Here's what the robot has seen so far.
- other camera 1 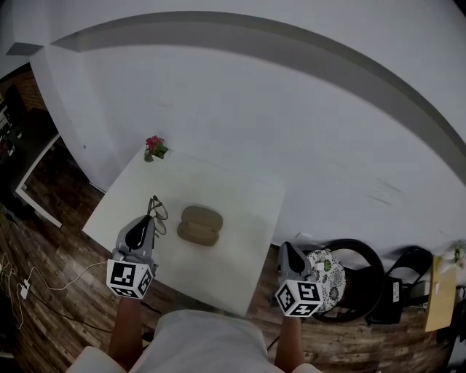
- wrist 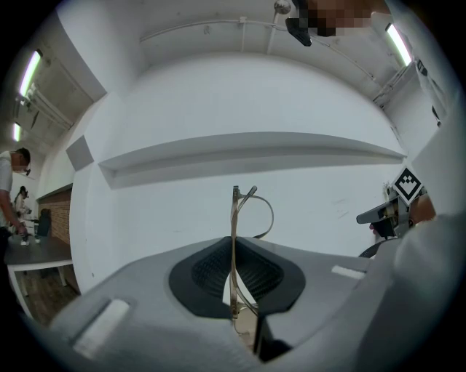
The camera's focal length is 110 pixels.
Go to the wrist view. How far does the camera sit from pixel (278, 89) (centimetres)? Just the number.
65.1
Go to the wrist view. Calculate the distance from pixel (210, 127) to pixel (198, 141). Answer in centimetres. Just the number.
9.4
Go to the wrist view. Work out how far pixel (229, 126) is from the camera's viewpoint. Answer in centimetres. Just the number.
52.3
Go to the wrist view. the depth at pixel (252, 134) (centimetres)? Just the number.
53.3
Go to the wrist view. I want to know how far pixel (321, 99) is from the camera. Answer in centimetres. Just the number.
67.0
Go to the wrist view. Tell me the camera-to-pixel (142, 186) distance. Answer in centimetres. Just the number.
59.9
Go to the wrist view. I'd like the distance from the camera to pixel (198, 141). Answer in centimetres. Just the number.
54.1
